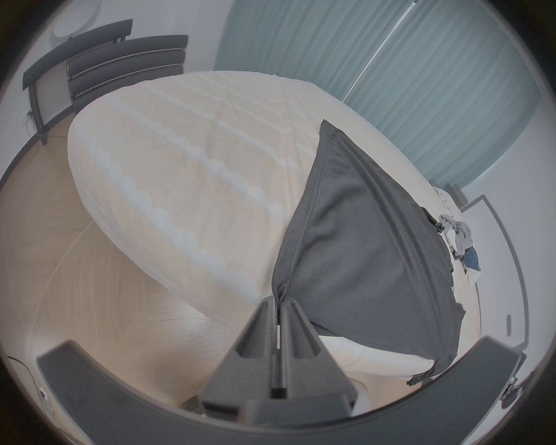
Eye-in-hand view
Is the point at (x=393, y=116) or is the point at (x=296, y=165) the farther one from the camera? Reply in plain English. The point at (x=393, y=116).
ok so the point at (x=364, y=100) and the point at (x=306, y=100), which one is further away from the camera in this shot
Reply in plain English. The point at (x=364, y=100) is the farther one.
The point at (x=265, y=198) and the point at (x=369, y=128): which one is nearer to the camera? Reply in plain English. The point at (x=265, y=198) is closer.
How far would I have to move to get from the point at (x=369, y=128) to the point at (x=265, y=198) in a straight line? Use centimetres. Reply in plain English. Just about 99.4cm.
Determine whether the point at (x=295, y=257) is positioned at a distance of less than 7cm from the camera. no
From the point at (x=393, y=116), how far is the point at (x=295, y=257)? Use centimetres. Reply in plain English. 175.1cm or so.
